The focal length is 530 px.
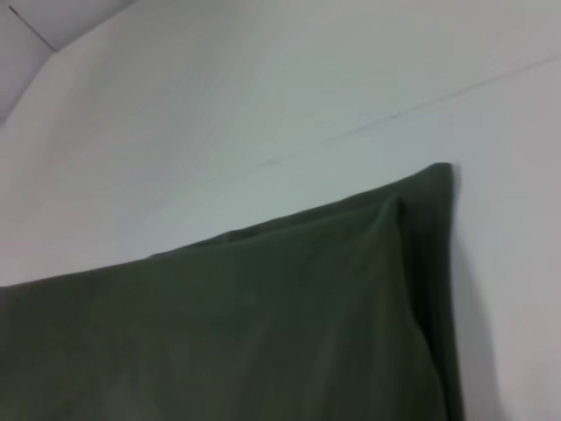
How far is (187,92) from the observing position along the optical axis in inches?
24.84

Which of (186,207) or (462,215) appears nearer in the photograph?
(462,215)

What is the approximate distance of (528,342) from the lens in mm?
241

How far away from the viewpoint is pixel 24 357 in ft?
1.541

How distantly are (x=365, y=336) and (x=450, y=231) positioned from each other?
0.250ft

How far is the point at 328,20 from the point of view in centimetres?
54.0

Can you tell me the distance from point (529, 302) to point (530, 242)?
0.033 m

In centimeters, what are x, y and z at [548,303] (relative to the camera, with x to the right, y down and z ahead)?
(12.1, 4.1, 24.6)

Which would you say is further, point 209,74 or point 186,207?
point 209,74

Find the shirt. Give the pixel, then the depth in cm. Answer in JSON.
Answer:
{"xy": [263, 324], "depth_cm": 33.3}

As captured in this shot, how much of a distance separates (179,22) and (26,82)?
455 mm

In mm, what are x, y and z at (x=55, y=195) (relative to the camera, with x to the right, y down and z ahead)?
(-284, -22, 663)

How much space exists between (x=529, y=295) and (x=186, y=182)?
1.081ft

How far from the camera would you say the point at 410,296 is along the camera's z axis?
0.284 metres

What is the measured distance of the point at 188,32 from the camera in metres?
0.763

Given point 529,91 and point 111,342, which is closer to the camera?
point 529,91

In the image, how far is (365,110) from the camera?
41.2 cm

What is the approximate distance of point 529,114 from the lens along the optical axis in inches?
12.59
